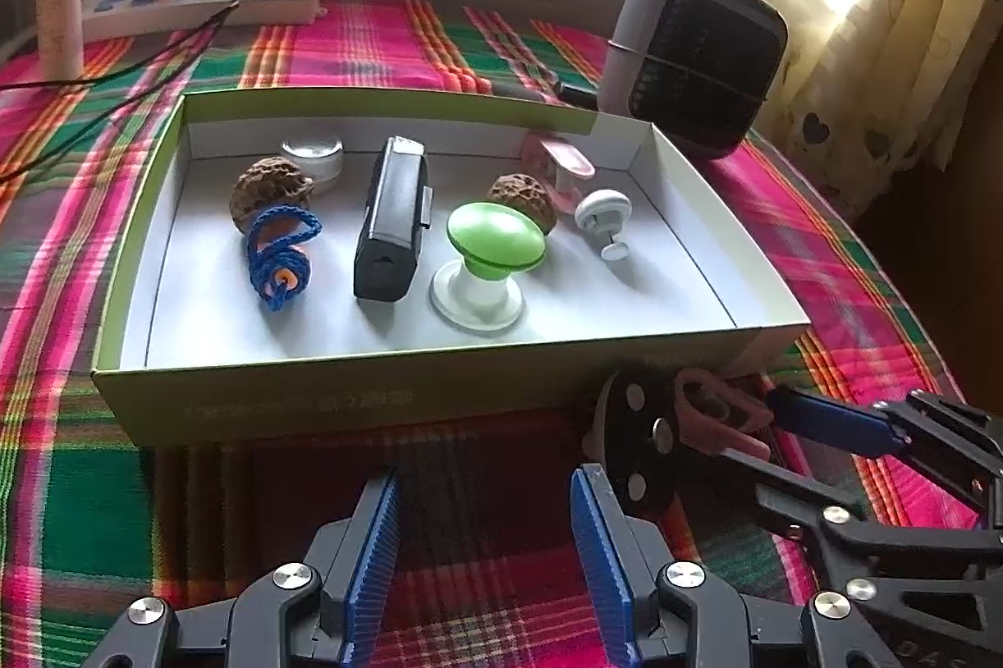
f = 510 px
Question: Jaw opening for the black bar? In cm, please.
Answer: 2.0cm

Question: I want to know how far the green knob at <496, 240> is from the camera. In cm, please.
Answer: 15.7cm

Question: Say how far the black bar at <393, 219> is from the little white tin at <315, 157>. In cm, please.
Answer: 5.8cm

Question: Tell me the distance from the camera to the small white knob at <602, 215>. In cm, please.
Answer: 21.3cm

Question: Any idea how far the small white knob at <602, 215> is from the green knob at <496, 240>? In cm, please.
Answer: 7.8cm

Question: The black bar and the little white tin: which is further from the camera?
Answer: the little white tin

